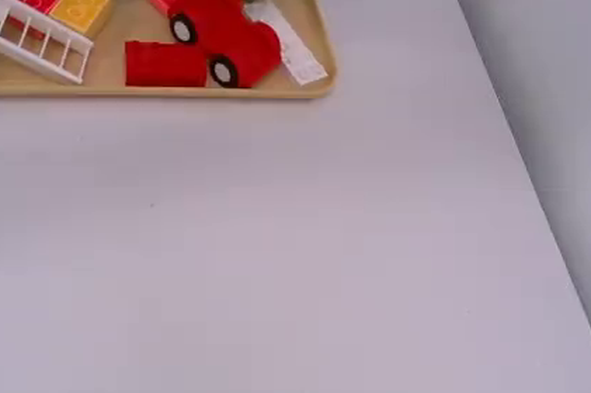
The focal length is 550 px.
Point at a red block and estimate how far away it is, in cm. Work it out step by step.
Position in the image: (162, 63)
Edge pixels: (125, 63), (205, 63)
Size in pixels = 205 - 125 = 80 px
Real size: about 6.3 cm
Depth = focal length * real size / size in pixels = 550 * 6.3 / 80 = 43.3 cm
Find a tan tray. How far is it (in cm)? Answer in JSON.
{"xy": [61, 89], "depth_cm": 41.4}
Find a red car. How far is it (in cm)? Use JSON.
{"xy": [226, 35], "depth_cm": 44.8}
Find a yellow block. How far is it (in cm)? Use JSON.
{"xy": [80, 7], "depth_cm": 43.4}
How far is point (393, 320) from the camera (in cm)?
40.8
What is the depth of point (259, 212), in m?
0.42
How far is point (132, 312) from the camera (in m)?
0.37
